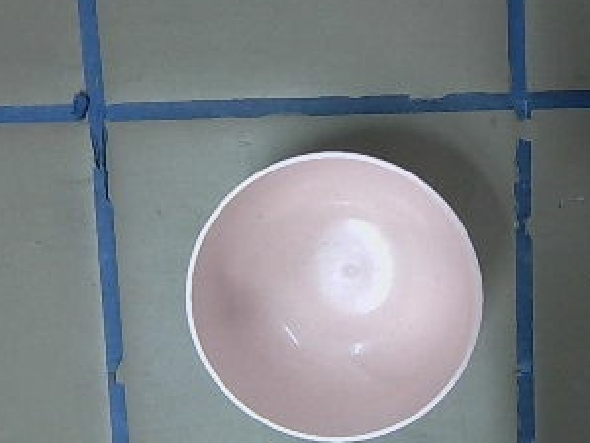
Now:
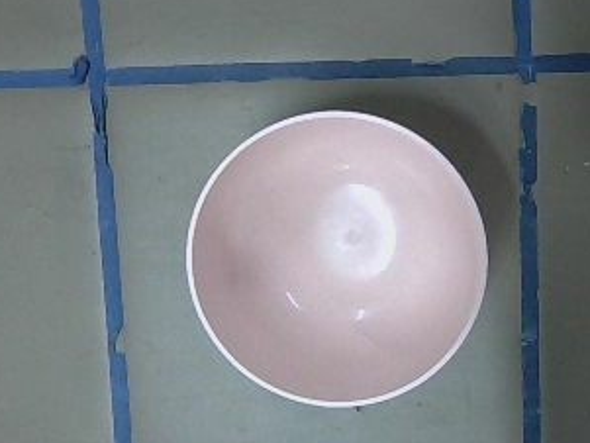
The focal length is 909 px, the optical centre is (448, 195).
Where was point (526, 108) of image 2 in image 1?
[521, 144]
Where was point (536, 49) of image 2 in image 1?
[531, 86]
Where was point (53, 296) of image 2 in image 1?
[53, 329]
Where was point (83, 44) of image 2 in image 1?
[83, 79]
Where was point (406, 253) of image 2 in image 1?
[403, 286]
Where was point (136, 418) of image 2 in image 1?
out of view
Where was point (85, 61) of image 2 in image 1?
[85, 97]
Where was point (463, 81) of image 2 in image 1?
[459, 117]
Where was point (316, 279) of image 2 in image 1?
[314, 312]
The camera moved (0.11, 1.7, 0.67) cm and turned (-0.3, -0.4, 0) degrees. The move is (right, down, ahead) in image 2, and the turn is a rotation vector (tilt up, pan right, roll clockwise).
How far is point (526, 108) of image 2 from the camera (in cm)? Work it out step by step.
Same point in image 1: (521, 144)
Lens distortion: small
Corrected for the turn = (521, 144) rotated by (0.3, 0.4, 0) degrees = (527, 139)
Disparity in y = 139 − 108 = 31 px
Pixels from centre = 139 − 195 = -56 px
Depth = (focal length × move down − pixels from centre × move ahead) / disparity = (909 × 1.7 − (-56) × 0.67) / 31 = (1545.3 − (-37.52)) / 31 = 1582.82 / 31 = 51.1 cm
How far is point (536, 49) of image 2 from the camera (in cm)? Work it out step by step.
Same point in image 1: (531, 86)
Lens distortion: small
Corrected for the turn = (531, 86) rotated by (0.3, 0.4, 0) degrees = (537, 81)
Disparity in y = 81 − 49 = 32 px
Pixels from centre = 81 − 195 = -114 px
Depth = (focal length × move down − pixels from centre × move ahead) / disparity = (909 × 1.7 − (-114) × 0.67) / 32 = (1545.3 − (-76.38)) / 32 = 1621.68 / 32 = 50.7 cm
